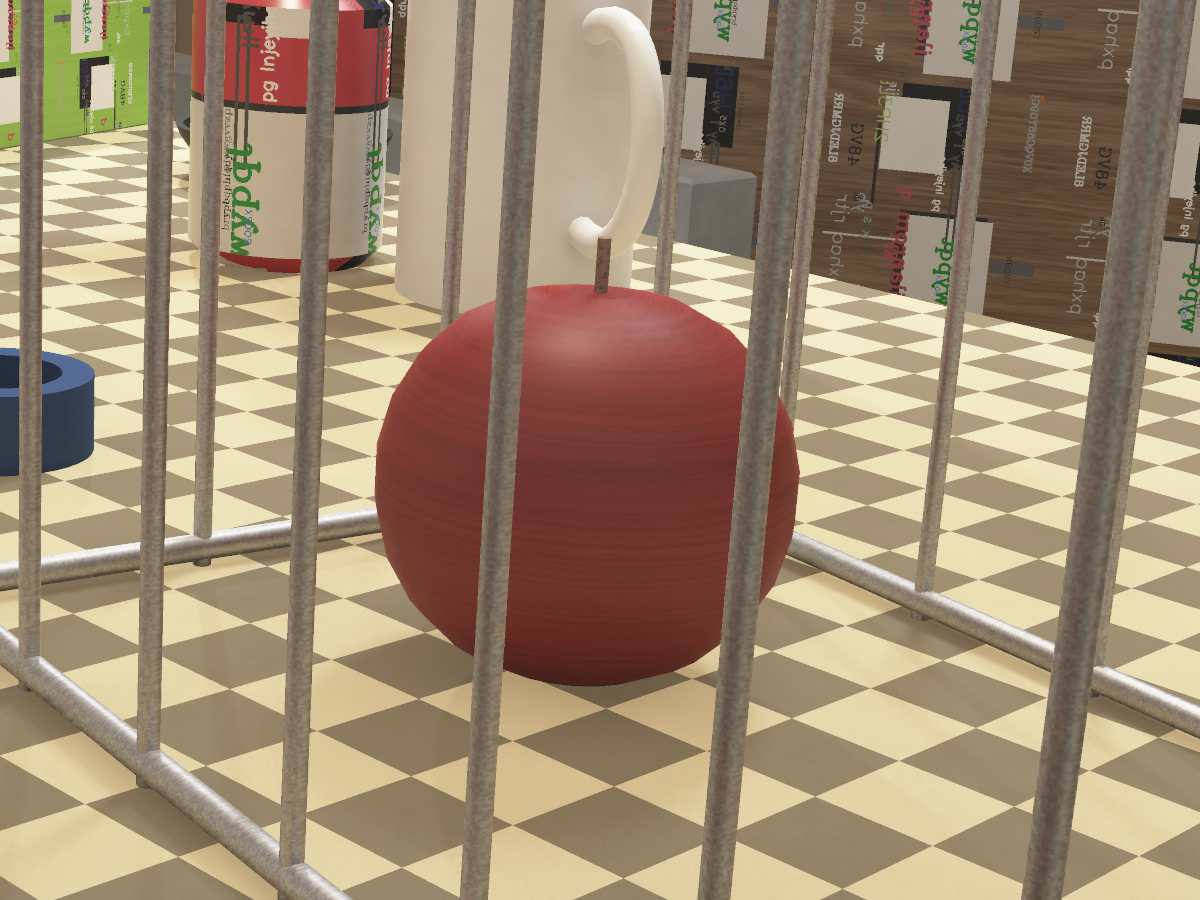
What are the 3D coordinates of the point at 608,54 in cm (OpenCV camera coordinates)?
(0.3, -12.2, 72.3)

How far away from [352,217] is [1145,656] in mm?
374

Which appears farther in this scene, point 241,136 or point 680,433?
point 241,136

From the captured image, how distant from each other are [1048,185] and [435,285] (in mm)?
2360

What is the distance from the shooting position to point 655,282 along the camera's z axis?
54.9cm

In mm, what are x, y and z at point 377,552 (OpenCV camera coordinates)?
(-48, 22, 509)

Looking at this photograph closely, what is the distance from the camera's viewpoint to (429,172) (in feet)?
2.410

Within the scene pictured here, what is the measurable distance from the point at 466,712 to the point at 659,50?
2.681m

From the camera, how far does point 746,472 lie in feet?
0.830

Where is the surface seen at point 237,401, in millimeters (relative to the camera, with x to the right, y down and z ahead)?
(-96, -13, 619)

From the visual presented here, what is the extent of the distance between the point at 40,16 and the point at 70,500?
0.165m

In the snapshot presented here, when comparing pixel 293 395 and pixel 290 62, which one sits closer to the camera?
pixel 293 395

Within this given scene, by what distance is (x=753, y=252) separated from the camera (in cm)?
309.1

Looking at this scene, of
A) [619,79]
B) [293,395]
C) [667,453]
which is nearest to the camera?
[667,453]

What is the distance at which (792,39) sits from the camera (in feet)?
0.788

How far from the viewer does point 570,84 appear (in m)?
0.718

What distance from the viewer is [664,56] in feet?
9.993

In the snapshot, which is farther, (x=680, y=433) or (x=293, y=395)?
(x=293, y=395)

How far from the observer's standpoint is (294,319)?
71.4cm

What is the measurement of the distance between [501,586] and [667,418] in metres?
0.116

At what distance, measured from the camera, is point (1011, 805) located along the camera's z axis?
40.4 centimetres

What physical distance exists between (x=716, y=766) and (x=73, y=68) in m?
0.803

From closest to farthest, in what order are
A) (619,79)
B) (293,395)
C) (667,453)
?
(667,453) → (293,395) → (619,79)
